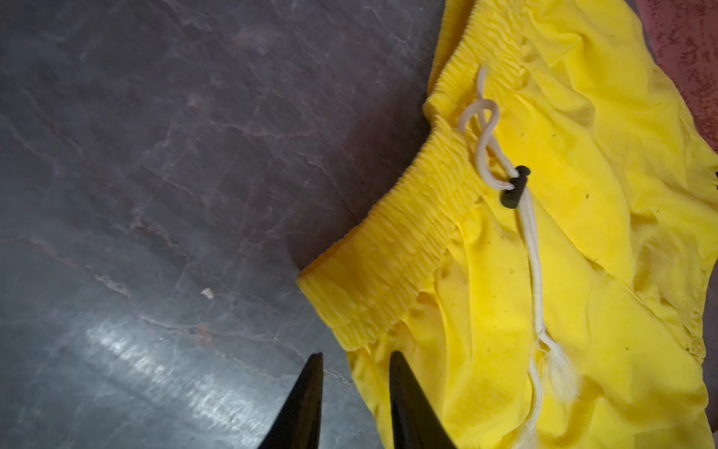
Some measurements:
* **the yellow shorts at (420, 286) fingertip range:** 51 millimetres
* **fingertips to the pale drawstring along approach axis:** 60 millimetres
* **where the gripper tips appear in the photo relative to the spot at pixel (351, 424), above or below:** above
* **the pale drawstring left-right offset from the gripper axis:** 153 millimetres to the right
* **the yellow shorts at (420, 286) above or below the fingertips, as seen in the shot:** above
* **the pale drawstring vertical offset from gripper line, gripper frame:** 89 millimetres down
